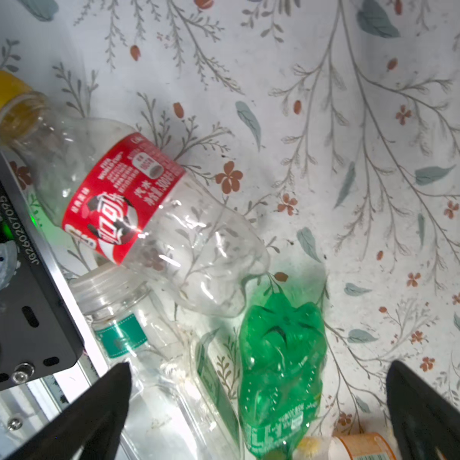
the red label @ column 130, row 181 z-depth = 12 centimetres
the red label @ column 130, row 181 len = 5 centimetres
